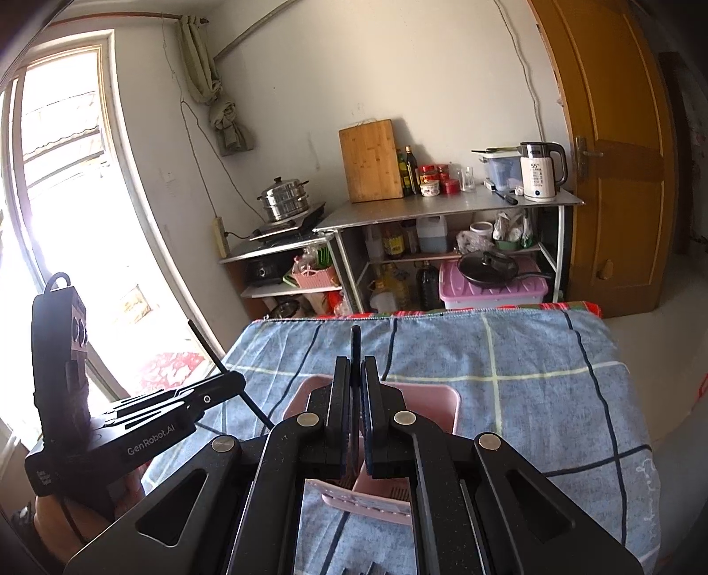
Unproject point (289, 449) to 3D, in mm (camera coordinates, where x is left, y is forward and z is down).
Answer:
(17, 64, 41)

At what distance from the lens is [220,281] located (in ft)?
4.803

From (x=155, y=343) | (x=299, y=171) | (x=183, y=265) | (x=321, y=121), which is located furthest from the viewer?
(x=155, y=343)

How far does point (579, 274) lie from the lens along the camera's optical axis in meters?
1.019

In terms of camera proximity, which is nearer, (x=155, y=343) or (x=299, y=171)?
(x=299, y=171)

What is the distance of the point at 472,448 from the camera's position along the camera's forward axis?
6.4cm

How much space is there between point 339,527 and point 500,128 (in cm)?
163.0

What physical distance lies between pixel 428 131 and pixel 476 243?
0.655 meters

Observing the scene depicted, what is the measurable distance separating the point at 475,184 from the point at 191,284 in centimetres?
162.7

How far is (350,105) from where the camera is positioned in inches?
49.06

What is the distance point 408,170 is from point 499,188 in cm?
49.4

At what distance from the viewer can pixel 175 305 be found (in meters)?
1.303

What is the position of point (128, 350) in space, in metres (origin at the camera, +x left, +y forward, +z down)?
(2.637, 2.363, 0.629)

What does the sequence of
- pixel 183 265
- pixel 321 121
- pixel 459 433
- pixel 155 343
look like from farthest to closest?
pixel 155 343
pixel 321 121
pixel 183 265
pixel 459 433

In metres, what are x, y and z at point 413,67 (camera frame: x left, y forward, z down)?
(-0.326, 1.027, -1.209)

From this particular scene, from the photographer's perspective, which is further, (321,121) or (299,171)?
(299,171)

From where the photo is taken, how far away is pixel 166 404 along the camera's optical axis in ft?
0.413

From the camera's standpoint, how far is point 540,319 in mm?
398

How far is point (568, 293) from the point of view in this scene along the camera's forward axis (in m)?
1.094

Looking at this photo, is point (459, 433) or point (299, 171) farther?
point (299, 171)

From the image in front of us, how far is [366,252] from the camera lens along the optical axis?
1.560 metres

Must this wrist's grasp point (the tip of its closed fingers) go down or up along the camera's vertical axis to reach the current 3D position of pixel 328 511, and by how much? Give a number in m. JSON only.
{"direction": "down", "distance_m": 0.216}

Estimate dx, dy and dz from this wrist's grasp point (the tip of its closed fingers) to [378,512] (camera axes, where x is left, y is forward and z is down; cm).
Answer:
(-2.7, 9.1, 19.0)

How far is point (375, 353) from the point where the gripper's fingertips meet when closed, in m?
0.337

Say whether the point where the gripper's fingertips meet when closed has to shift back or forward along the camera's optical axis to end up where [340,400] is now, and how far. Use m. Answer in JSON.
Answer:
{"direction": "back", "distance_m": 0.039}

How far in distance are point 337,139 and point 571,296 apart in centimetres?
155.6

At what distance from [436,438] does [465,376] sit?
1.111 feet
